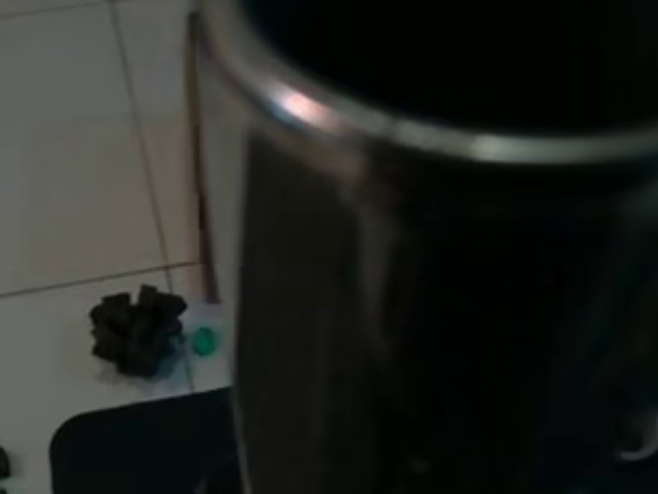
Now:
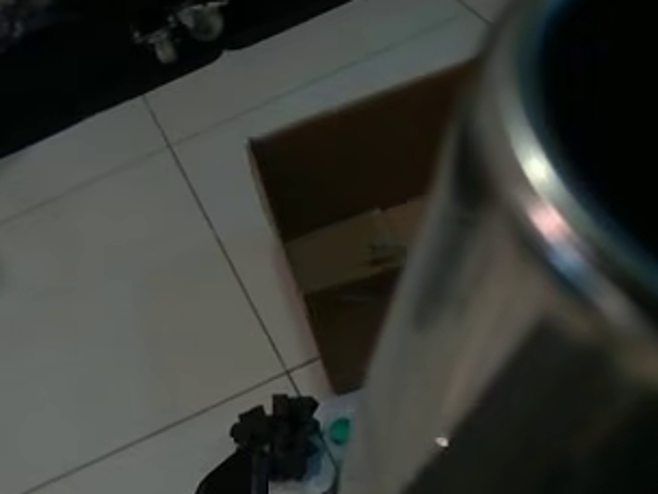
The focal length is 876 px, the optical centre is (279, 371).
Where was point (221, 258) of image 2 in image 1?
[132, 134]
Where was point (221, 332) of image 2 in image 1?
[110, 210]
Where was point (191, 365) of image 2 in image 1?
[69, 235]
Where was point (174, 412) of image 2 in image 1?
[38, 279]
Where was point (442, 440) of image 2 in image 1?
on the gripper
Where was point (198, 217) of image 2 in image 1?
[119, 85]
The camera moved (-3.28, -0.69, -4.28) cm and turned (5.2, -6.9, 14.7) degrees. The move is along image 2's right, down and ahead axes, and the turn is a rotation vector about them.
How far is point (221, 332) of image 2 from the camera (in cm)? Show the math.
Same point in image 1: (110, 210)
Lens distortion: small
With the camera's turn undone = (110, 210) rotated by (-5.2, 6.9, -14.7) degrees = (193, 326)
Parallax in x = 193 - 221 = -28 px
Pixels from centre = 193 - 279 = -86 px
Depth = (focal length * move right - pixels from centre * move ahead) / parallax = (876 * (-3.28) - (-86) * (-4.28)) / (-28) = (-2873.28 - 368.08) / (-28) = -3241.36 / (-28) = 115.8 cm
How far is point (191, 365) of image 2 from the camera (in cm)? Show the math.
Same point in image 1: (69, 235)
Lens distortion: small
With the camera's turn undone = (69, 235) rotated by (-5.2, 6.9, -14.7) degrees = (161, 359)
Parallax in x = 161 - 191 = -30 px
Pixels from centre = 161 - 279 = -118 px
Depth = (focal length * move right - pixels from centre * move ahead) / parallax = (876 * (-3.28) - (-118) * (-4.28)) / (-30) = (-2873.28 - 505.04) / (-30) = -3378.32 / (-30) = 112.6 cm
